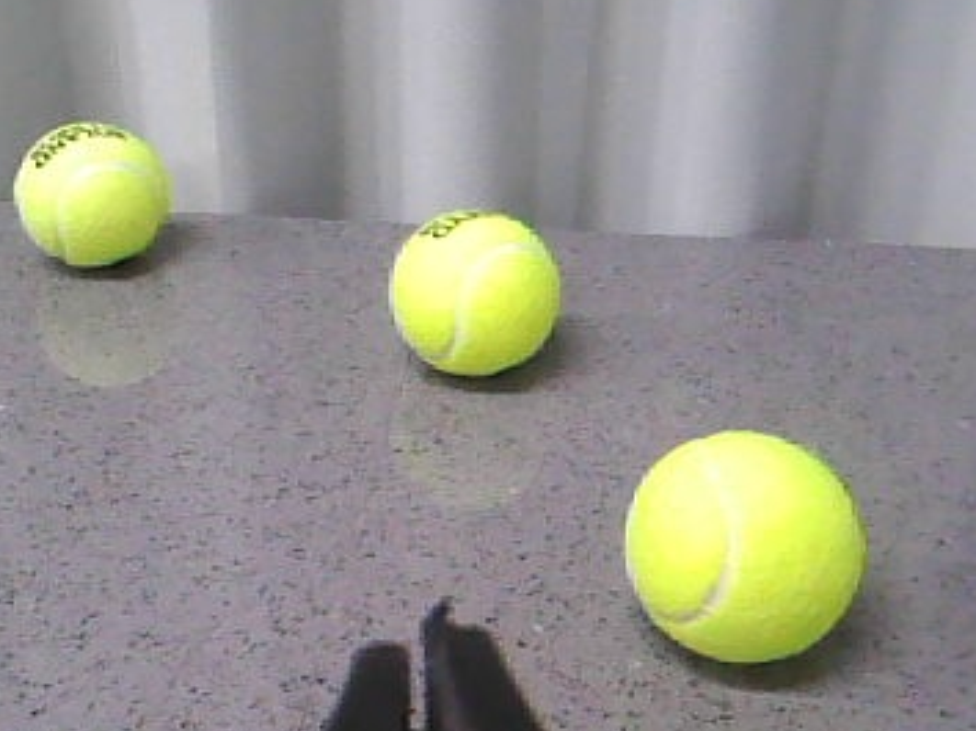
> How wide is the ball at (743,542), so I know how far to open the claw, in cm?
6.7 centimeters
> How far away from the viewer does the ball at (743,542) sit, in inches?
14.4 inches
